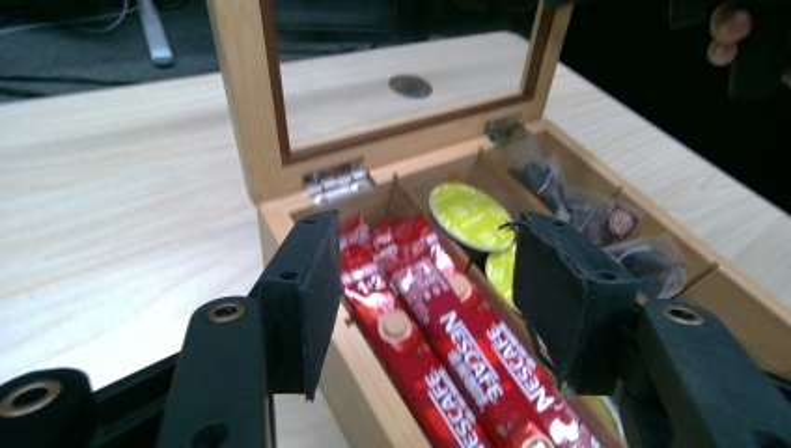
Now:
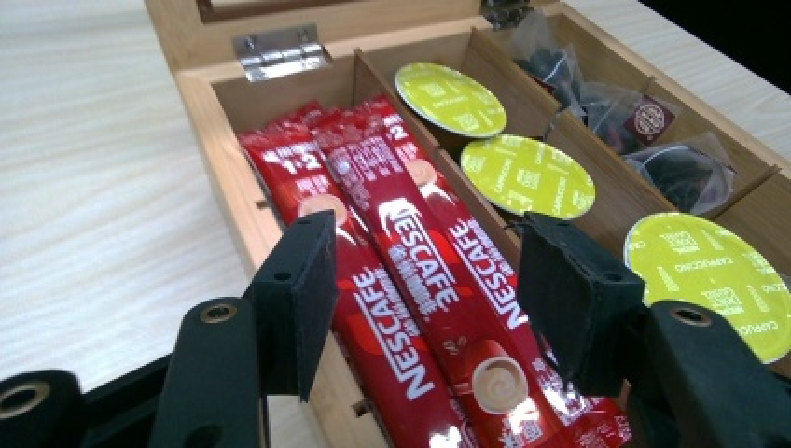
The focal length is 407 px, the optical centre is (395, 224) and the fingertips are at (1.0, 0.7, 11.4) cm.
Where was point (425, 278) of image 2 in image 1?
[477, 378]
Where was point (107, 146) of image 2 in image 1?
[170, 244]
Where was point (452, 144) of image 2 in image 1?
[478, 258]
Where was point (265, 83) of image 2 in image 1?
[326, 206]
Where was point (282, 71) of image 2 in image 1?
[338, 196]
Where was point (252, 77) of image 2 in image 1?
[315, 202]
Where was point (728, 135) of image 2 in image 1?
[679, 237]
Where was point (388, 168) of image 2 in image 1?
[439, 287]
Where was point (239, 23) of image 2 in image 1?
[308, 162]
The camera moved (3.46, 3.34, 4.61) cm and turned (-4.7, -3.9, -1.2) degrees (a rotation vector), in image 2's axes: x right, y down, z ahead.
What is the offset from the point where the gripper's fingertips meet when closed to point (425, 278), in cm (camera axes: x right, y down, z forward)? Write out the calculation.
Match in image 1: (477, 378)
Lens distortion: small
With the camera's turn undone = (477, 378) rotated by (4.7, 3.9, 1.2) degrees = (501, 345)
Disparity in x = 501 - 425 = 76 px
Pixels from centre = 501 - 395 = 106 px
Depth = (focal length * move right - pixels from centre * move ahead) / disparity = (407 * 3.46 - 106 * 4.61) / 76 = (1408.22 - 488.66) / 76 = 919.56 / 76 = 12.1 cm
Right of the camera = (x - centre x) * depth / focal length = (425 - 395) * 12.1 / 407 = 0.9 cm
Down from the camera = (y - centre y) * depth / focal length = (278 - 224) * 12.1 / 407 = 1.6 cm
From the fingertips = (right, down, depth) - fingertips = (0.9, 1.6, 12.1) - (1.0, 0.7, 11.4) = (-0.1, 0.9, 0.7) cm
Between the fingers? maybe
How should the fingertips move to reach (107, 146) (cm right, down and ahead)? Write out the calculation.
Match in image 1: (170, 244)
Lens distortion: small
With the camera's turn undone = (170, 244) rotated by (4.7, 3.9, 1.2) degrees = (205, 206)
Disparity in x = 205 - 107 = 98 px
Pixels from centre = 205 - 395 = -190 px
Depth = (focal length * move right - pixels from centre * move ahead) / disparity = (407 * 3.46 - (-190) * 4.61) / 98 = (1408.22 - (-875.9)) / 98 = 2284.12 / 98 = 23.3 cm
Right of the camera ≈ -16.7 cm
Down from the camera ≈ -4.5 cm
From the fingertips = (right, down, depth) - fingertips = (-16.7, -4.5, 23.3) - (1.0, 0.7, 11.4) = (-17.7, -5.2, 11.9) cm
Between the fingers? no
